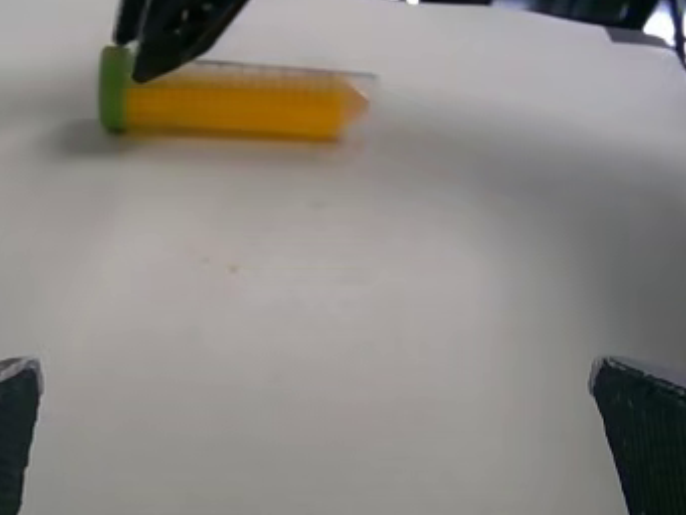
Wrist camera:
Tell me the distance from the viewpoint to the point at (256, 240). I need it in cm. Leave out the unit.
27
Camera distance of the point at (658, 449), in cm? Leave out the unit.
9
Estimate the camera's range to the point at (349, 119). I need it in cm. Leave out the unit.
34
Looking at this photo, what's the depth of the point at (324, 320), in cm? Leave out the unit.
24
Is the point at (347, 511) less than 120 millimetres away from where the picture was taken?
No
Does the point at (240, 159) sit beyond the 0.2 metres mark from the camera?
Yes
